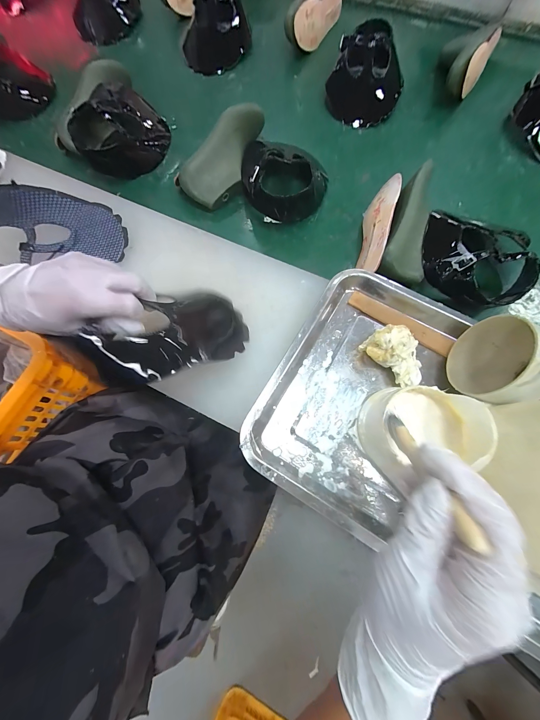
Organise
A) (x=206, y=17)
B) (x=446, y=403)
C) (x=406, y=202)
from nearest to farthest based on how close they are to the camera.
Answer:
(x=446, y=403) → (x=406, y=202) → (x=206, y=17)

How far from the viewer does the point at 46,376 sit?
38.5cm

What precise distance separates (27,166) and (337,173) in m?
0.576

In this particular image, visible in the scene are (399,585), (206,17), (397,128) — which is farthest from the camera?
(206,17)

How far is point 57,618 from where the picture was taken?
0.159 metres

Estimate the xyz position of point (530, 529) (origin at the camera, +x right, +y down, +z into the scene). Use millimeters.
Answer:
(173, 113, 166)

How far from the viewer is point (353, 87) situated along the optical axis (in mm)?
500

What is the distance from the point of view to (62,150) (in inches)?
20.76

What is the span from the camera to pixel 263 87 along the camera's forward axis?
1.804ft

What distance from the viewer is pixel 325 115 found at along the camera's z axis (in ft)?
1.735

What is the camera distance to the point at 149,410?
0.435 meters

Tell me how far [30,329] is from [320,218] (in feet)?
1.475

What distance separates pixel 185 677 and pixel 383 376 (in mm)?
1258

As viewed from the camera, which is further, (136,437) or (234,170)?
(234,170)

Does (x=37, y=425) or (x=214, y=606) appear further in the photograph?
(x=37, y=425)

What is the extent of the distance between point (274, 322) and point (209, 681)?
1.232m

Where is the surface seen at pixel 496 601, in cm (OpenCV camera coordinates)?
(10.1, 10.8, 11.2)

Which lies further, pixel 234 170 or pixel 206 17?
pixel 206 17

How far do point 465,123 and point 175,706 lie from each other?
1.742 metres

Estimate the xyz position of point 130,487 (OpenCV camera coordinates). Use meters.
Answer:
(-0.173, 0.158, 0.309)

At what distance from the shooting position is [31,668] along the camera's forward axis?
0.136 m

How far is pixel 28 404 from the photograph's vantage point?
0.371 meters

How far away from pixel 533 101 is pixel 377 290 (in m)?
0.523
